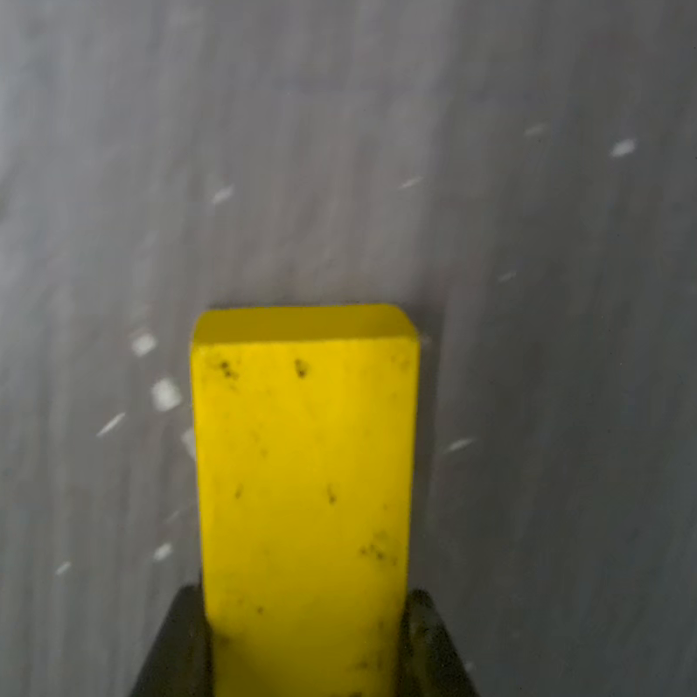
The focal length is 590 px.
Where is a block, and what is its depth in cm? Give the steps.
Location: (305, 379)
Endpoints: (203, 554), (407, 554)
Size in pixels = 407 - 203 = 204 px
Actual size ~ 2.7 cm
Depth = focal length * actual size / size in pixels = 590 * 2.7 / 204 = 7.8 cm
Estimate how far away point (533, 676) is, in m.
0.110
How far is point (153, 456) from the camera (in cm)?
9.1
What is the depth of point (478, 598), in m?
0.104
